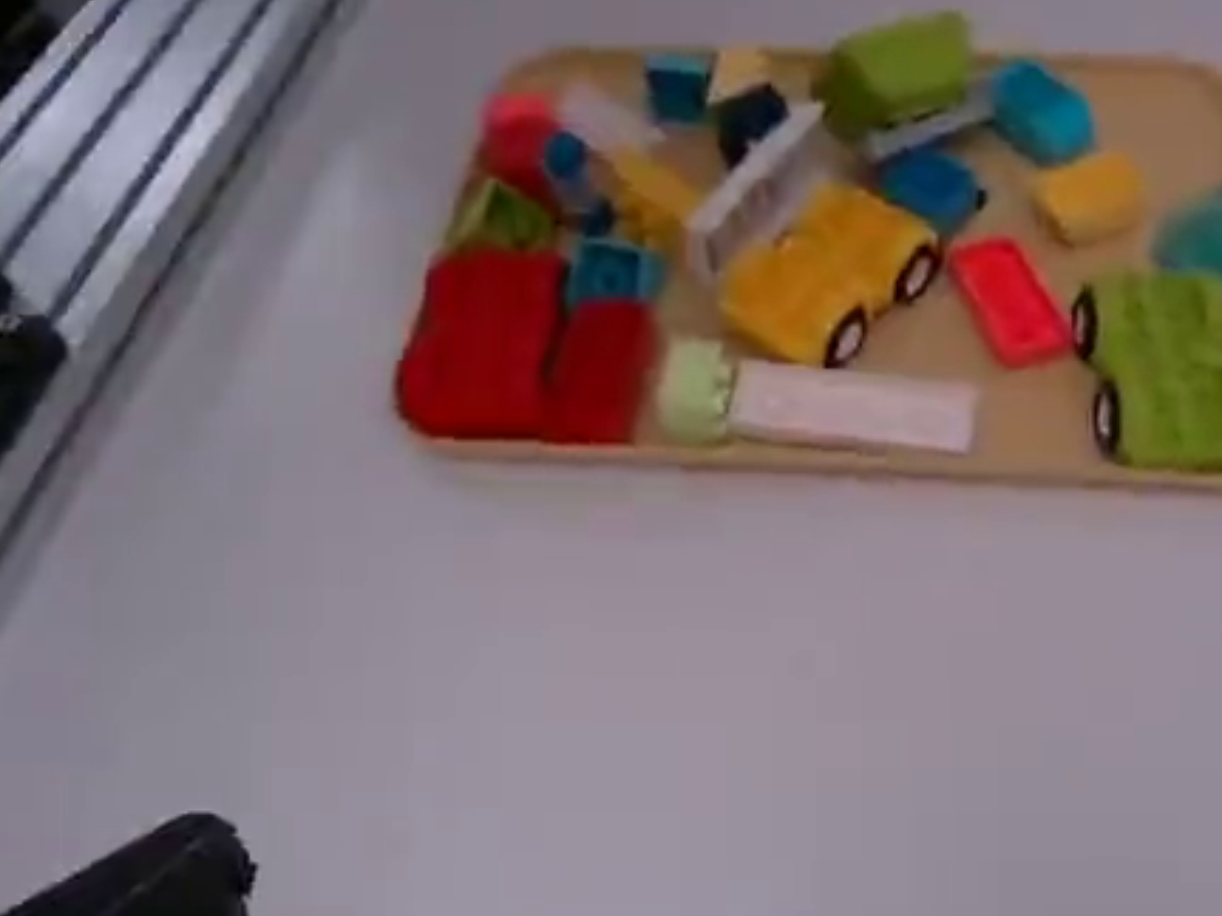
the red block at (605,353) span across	3.8 centimetres
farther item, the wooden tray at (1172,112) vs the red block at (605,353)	The wooden tray
